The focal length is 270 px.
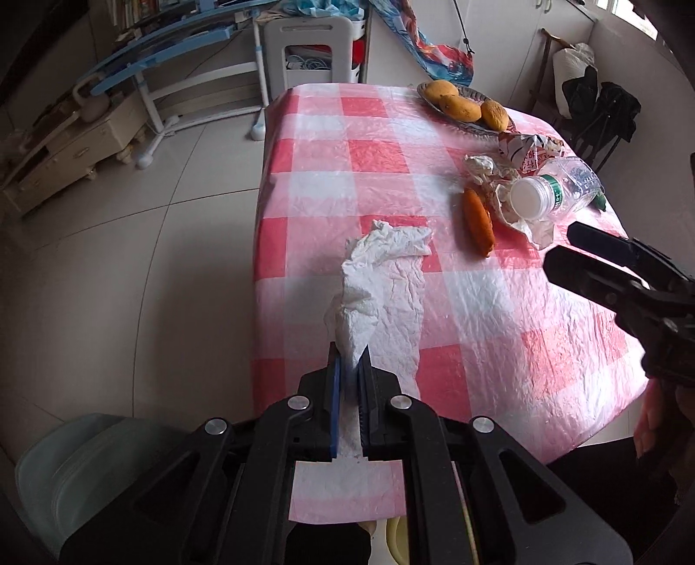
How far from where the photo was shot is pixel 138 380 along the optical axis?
51.6 cm

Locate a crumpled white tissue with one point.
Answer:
(382, 278)

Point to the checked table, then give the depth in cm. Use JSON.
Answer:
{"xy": [330, 144], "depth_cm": 25.1}

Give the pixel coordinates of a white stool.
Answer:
[313, 48]

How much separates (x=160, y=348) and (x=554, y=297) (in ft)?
2.57

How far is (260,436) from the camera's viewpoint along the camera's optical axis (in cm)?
6.3

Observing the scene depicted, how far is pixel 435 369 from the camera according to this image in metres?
0.16

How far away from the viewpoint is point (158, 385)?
0.52 meters

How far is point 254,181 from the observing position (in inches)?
32.46

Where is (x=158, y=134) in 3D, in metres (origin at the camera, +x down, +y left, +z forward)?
(-0.753, 0.950, 0.952)

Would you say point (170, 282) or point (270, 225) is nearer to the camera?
point (270, 225)

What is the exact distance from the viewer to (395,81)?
941 millimetres

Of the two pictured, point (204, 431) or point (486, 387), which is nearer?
point (204, 431)

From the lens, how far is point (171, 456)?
0.166 ft

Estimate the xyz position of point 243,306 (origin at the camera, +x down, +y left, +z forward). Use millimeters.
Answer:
(60, 254, 627)

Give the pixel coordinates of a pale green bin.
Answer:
[83,470]

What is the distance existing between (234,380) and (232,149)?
86.5cm

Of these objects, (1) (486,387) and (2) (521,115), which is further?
(2) (521,115)

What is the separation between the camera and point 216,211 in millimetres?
764

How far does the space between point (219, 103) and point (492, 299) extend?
153.2 centimetres

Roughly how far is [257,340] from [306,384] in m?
0.08
